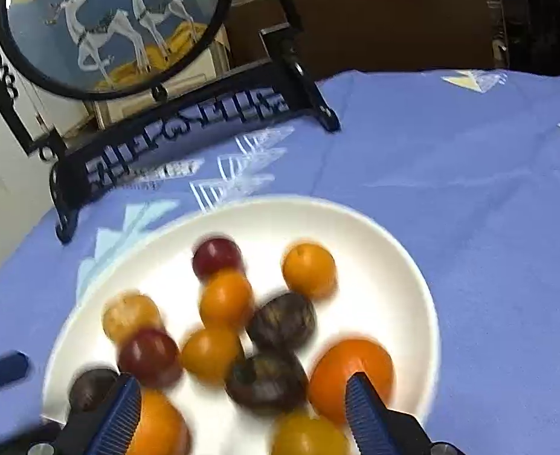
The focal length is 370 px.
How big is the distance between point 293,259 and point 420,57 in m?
1.019

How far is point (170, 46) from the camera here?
413mm

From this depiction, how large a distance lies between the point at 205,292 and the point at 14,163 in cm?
132.8

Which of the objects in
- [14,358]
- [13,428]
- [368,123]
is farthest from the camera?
[368,123]

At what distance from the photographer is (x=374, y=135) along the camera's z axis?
41.5 centimetres

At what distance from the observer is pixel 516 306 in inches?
7.82

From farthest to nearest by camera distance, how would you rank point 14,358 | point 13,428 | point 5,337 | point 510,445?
1. point 5,337
2. point 13,428
3. point 14,358
4. point 510,445

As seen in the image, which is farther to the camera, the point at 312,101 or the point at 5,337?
the point at 312,101

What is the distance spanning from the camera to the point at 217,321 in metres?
0.217

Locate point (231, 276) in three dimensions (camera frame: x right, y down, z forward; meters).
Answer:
(-0.031, 0.031, 0.232)

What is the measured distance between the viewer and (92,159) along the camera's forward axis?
0.464 meters

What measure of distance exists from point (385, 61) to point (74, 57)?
0.912 meters

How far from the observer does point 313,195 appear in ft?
1.151

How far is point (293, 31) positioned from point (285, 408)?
0.437m

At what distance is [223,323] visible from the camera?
0.711ft

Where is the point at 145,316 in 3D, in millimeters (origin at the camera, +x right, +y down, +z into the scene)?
(-91, 59, 234)

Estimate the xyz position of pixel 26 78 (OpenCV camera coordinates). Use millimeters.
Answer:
(-319, -210, 375)

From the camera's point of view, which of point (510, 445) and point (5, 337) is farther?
point (5, 337)

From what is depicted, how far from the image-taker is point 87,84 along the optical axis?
40.9 cm

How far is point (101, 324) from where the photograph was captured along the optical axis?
0.258 m

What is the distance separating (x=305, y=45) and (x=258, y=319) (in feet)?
3.543

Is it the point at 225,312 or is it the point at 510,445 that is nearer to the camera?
the point at 510,445

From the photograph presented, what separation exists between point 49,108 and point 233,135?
46.36 inches
